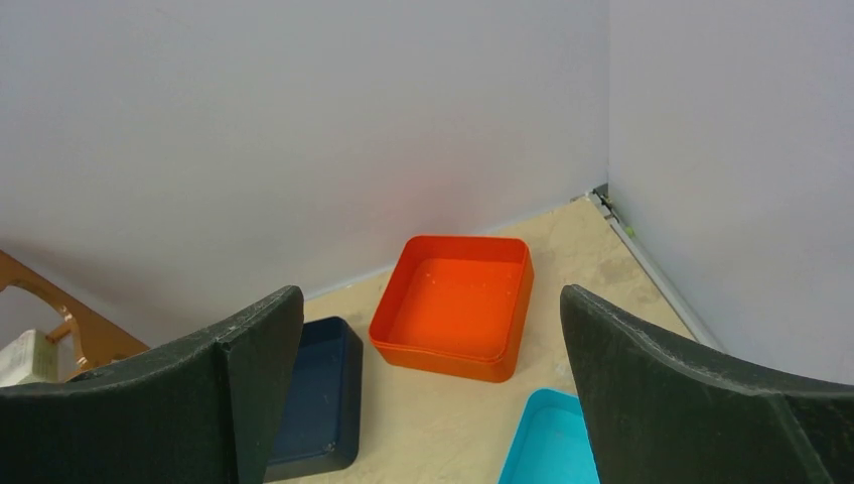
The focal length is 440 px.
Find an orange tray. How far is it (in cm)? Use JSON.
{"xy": [453, 304], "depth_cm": 62.5}
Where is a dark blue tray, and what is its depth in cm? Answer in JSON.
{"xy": [316, 404], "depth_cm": 58.0}
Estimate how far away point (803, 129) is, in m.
0.303
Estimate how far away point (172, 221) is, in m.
0.570
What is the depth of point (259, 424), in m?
0.112
